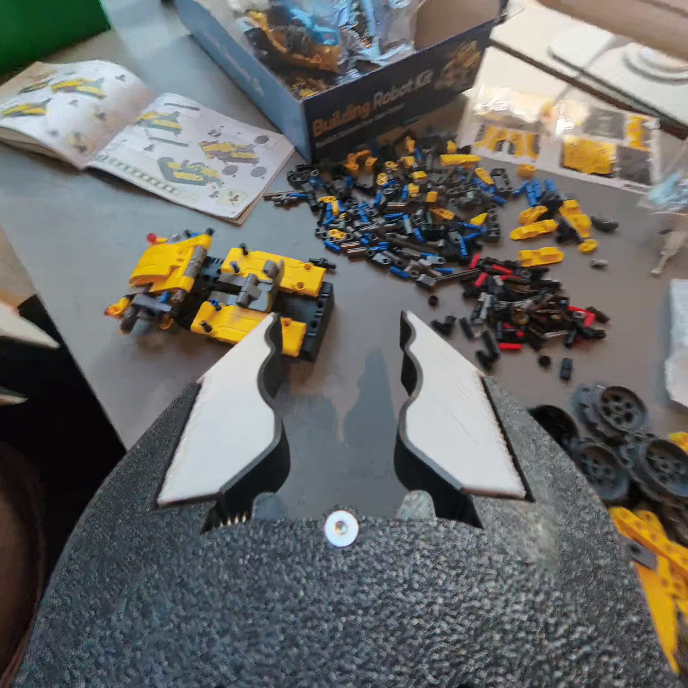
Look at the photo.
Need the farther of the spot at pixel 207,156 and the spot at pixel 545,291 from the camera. spot at pixel 207,156
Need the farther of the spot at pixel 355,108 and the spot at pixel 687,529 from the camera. spot at pixel 355,108
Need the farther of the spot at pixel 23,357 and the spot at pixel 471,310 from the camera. spot at pixel 23,357
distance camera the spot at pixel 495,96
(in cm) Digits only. 33.7
